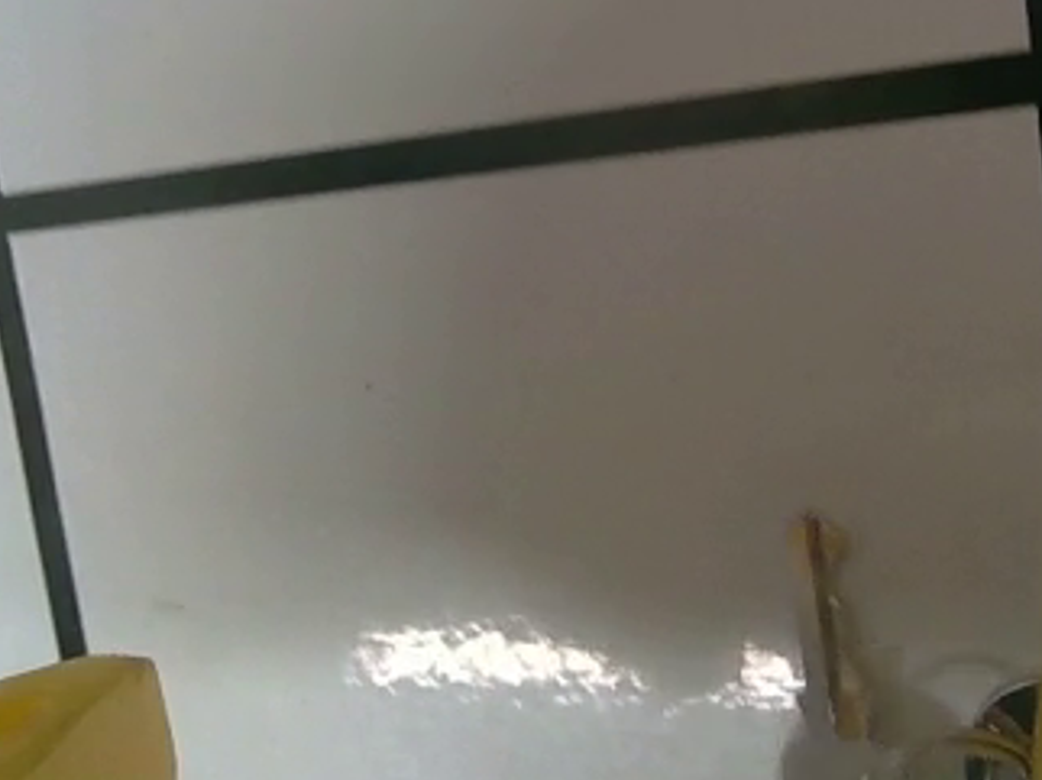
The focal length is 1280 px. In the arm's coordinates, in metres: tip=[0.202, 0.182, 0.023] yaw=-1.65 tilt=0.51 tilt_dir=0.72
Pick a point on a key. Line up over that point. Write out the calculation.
Key: at (833, 668)
Spot straight below the gripper: (663, 636)
Offset right in the picture ≈ 0.014 m
Offset up in the picture ≈ -0.001 m
Picture right, in the arm's axes = (cos(yaw), sin(yaw)) = (cos(-1.65), sin(-1.65)) = (-0.079, -0.997)
Picture up, in the arm's axes = (-sin(yaw), cos(yaw)) = (0.997, -0.079)
Move = offset right * picture right + offset up * picture up = 0.014 * (-0.079, -0.997) + (-0.001) * (0.997, -0.079) = (-0.002, -0.014) m
New position = tip + move = (0.202, 0.182) + (-0.002, -0.014) = (0.200, 0.168) m
Distance to move = sqrt((-0.002)^2 + (-0.014)^2) = 0.014 m
Lined up to begin with (within 0.02 m)? 0.014 < 0.02, so yes
